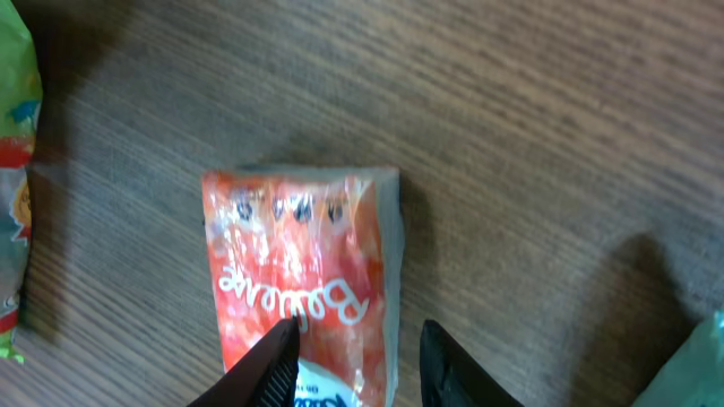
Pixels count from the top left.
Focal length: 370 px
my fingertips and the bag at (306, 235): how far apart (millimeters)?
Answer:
30 mm
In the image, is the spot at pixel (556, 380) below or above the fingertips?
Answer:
below
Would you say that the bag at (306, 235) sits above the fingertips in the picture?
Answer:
yes
